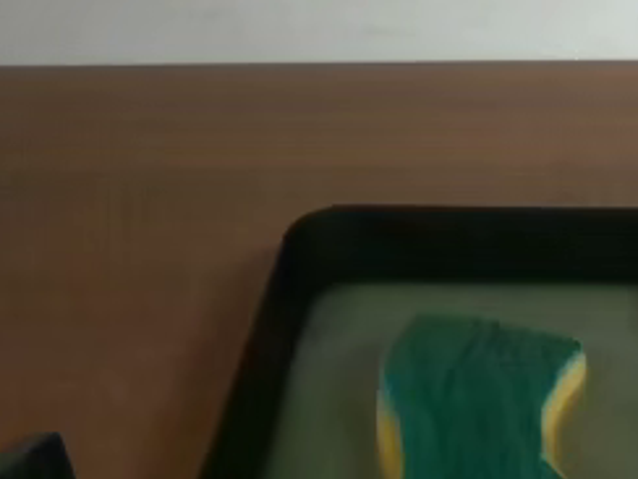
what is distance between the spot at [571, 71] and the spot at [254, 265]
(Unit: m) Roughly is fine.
It comes to 0.29 m.

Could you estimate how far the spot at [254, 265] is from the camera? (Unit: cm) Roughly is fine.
42 cm.

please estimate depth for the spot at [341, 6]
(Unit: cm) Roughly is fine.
Roughly 60 cm from the viewpoint.

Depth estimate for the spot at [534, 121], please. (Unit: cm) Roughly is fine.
Roughly 52 cm from the viewpoint.

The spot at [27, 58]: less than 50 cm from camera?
no

